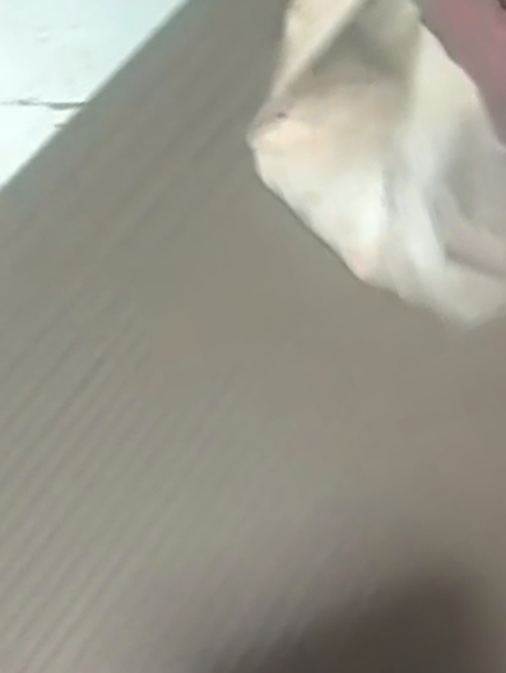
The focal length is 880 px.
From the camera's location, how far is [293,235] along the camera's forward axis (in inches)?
16.16

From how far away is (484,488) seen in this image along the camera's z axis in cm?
36.4

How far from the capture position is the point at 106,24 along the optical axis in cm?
57.6

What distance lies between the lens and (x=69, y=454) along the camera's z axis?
364 millimetres

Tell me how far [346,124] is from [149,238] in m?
0.108

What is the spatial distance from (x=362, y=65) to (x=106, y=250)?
148 millimetres

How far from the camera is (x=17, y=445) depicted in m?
0.365

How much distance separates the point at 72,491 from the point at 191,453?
0.167 ft

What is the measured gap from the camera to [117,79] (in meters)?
0.468

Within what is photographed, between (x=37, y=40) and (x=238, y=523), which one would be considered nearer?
(x=238, y=523)

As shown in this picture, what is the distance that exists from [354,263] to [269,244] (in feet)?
0.132

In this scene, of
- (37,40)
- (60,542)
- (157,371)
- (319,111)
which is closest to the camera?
(60,542)

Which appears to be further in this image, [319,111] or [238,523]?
[319,111]

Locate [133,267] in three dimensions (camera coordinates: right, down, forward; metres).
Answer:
(-0.055, -0.031, 0.409)

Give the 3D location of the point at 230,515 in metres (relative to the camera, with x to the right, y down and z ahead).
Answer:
(-0.009, 0.072, 0.349)

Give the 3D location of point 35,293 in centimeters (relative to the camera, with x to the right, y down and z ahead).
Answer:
(-9.8, -1.9, 40.1)

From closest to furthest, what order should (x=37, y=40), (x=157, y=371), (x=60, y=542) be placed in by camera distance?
(x=60, y=542) → (x=157, y=371) → (x=37, y=40)

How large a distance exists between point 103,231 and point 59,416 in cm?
9.4

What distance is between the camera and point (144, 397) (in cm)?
37.7

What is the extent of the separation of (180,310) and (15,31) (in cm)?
27.8

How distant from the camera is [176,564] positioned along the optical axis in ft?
1.121

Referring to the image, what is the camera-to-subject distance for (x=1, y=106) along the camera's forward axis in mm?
543
